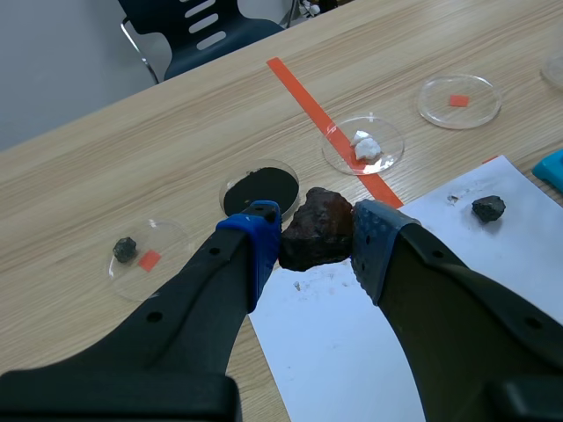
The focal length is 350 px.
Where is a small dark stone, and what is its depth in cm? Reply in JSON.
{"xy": [125, 250], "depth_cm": 35.5}
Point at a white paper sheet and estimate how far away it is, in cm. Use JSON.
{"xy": [351, 325], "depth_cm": 29.0}
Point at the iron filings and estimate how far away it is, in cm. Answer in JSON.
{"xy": [258, 187], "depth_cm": 38.8}
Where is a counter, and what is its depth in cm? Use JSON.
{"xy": [105, 167], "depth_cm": 45.8}
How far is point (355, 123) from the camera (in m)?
0.42
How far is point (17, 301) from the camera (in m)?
0.36
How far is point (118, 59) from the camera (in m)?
1.01
